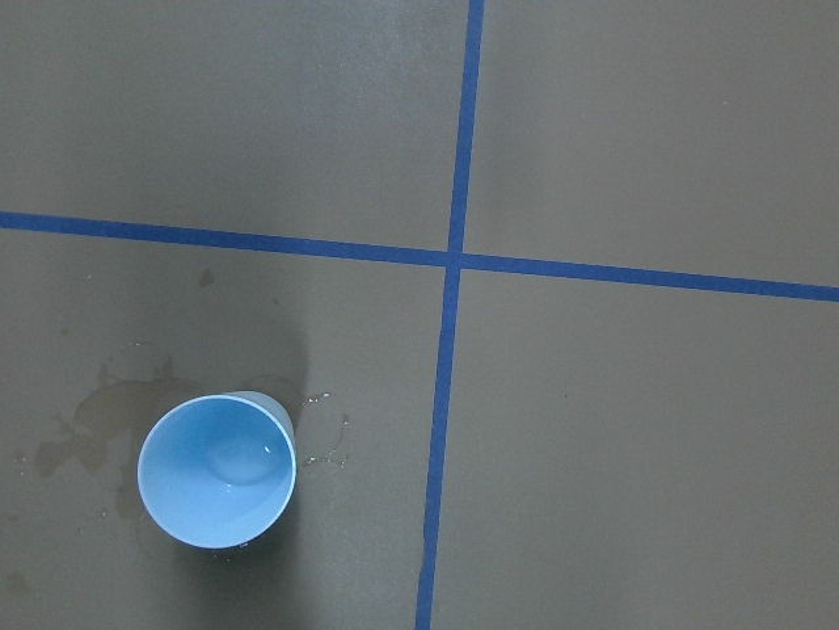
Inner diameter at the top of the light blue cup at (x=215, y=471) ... 0.074 metres
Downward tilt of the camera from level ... 84 degrees
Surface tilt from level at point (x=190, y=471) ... 85 degrees
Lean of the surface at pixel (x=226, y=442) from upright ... 88 degrees
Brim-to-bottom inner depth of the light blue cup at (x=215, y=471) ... 0.077 metres
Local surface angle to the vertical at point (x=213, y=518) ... 4 degrees
